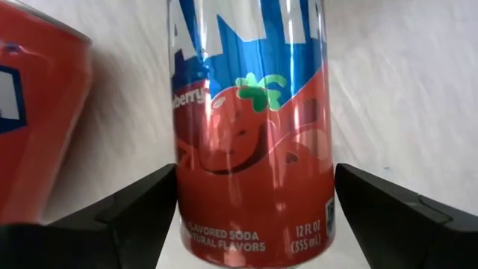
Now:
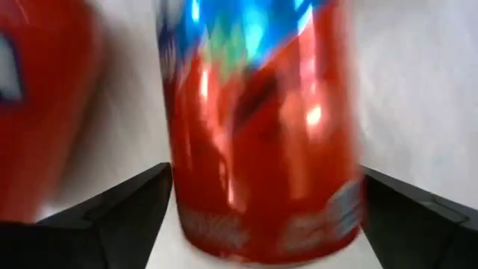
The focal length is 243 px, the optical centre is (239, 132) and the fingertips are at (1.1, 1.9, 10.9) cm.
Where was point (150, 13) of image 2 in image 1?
[135, 38]
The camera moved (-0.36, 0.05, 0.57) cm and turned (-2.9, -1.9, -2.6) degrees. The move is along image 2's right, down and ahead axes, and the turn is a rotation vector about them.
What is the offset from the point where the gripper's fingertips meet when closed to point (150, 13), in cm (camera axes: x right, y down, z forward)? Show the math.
Same point in image 1: (135, 38)
Lens distortion: small
Corrected for the turn = (135, 38) rotated by (2.9, 1.9, 2.6) degrees = (147, 20)
Parallax in y = 20 − 13 = 7 px, too small to triangulate
Depth ≈ 12.4 cm
Right of the camera = (x − centre x) × depth / focal length = (150 − 239) × 12.4 / 243 = -4.5 cm
Down from the camera = (y − centre y) × depth / focal length = (13 − 132) × 12.4 / 243 = -6.1 cm
Offset = (right, down, depth) − fingertips = (-4.5, -6.1, 12.4) − (1.1, 1.9, 10.9) = (-5.6, -8.0, 1.5) cm
If I closed now, would that point be between the fingertips? no
